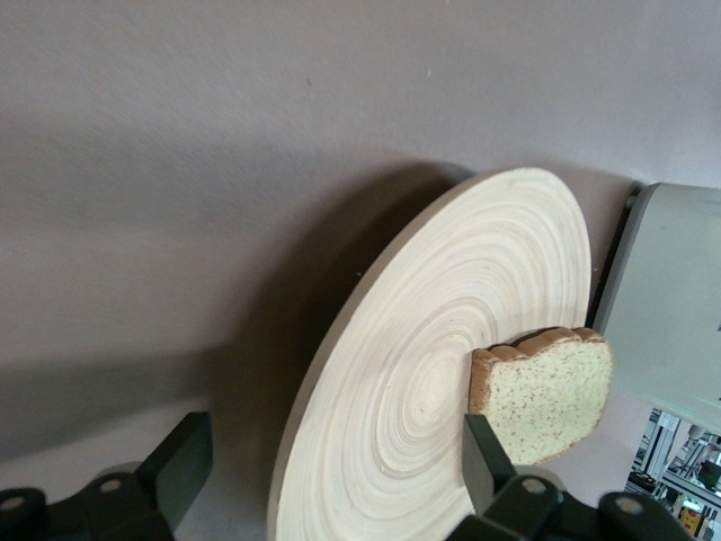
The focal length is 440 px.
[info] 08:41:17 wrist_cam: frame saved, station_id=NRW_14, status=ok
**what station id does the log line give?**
the station id is NRW_14.

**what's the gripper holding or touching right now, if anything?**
it isn't gripping anything between its open jaws, though the right one looks very close to or against the bread slice.

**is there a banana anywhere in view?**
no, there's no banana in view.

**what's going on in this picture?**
a slice of bread and a round, pale disc with wood-like rings sit on a greyish surface, with a black gripper's open jaws at the bottom and a grey-green object on the right.

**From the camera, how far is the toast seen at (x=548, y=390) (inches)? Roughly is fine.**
13 inches

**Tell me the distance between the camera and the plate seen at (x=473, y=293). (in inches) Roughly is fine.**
11 inches

